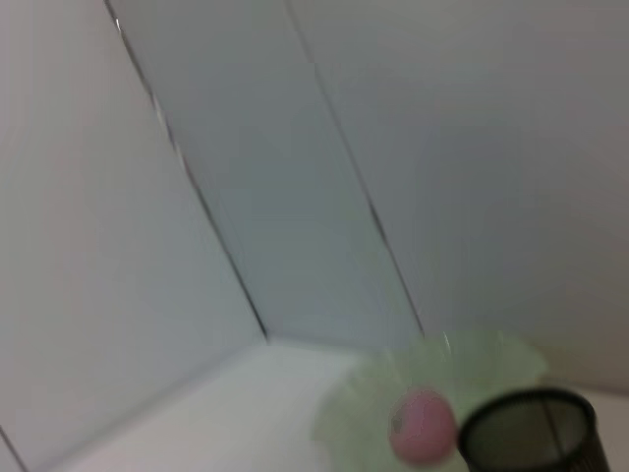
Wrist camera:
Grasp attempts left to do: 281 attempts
Query: Find the depth of the peach at (x=424, y=426). Use millimetres. Just the number.
Result: 525
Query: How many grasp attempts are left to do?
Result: There are 281 grasp attempts left to do.
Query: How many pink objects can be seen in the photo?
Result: One
Query: please estimate depth for pixel (x=68, y=301)
Use millimetres. Just the number.
Result: 862
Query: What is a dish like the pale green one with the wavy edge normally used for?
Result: Holding or serving food
Query: Report the depth value at pixel (x=393, y=249). Use millimetres. Just the number.
Result: 658
Query: From this vantage point, how far off is pixel (x=371, y=403), in millimetres? Just the number.
Result: 618
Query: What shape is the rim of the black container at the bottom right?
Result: Round
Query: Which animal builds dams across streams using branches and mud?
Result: The beaver
